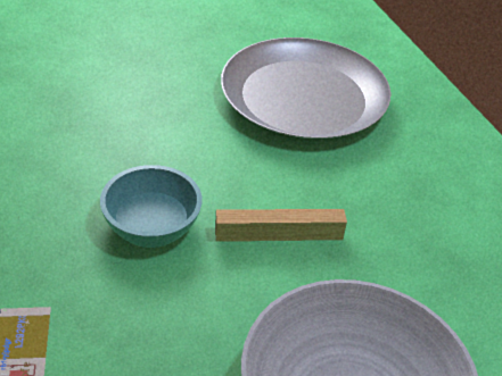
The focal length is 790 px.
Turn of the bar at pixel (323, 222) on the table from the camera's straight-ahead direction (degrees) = 81
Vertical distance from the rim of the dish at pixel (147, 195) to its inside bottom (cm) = 2.1
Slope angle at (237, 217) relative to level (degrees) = 2
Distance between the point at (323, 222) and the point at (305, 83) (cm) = 21.6
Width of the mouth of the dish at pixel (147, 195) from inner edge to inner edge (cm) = 7.4
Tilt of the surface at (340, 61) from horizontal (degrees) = 31
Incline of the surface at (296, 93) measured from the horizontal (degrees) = 0
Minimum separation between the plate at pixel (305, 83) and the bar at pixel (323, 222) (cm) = 9.4
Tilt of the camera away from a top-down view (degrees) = 47
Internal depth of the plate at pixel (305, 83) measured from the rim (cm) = 1.5
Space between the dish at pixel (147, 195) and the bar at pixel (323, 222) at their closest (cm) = 1.2
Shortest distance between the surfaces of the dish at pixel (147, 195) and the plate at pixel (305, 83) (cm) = 10.3
